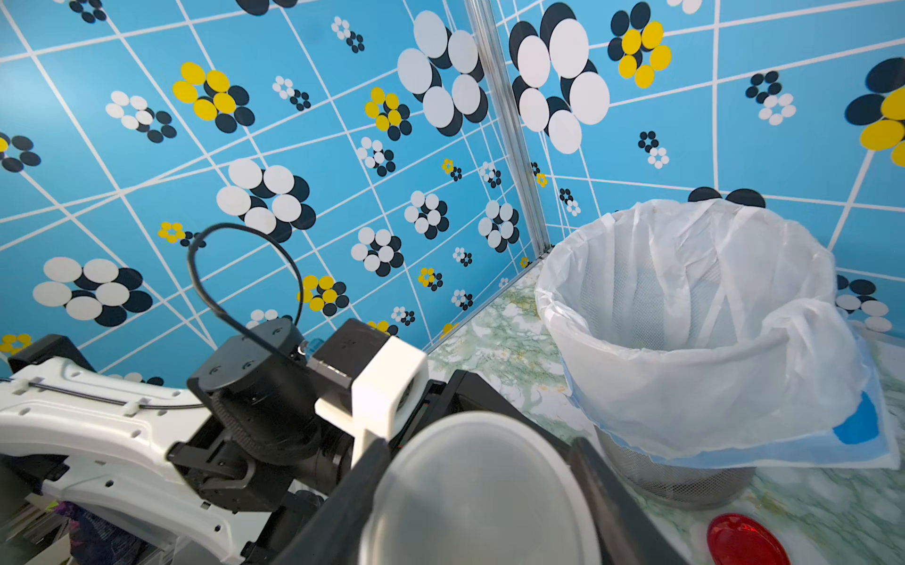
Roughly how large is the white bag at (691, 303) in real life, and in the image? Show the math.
True span ≈ 26.1 cm
Edge pixels: (660, 200), (735, 447)
Apparent span = √((735 − 660)² + (447 − 200)²) = 258 px
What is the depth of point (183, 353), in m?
0.55
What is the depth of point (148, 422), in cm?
24.4
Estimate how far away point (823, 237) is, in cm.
47.0
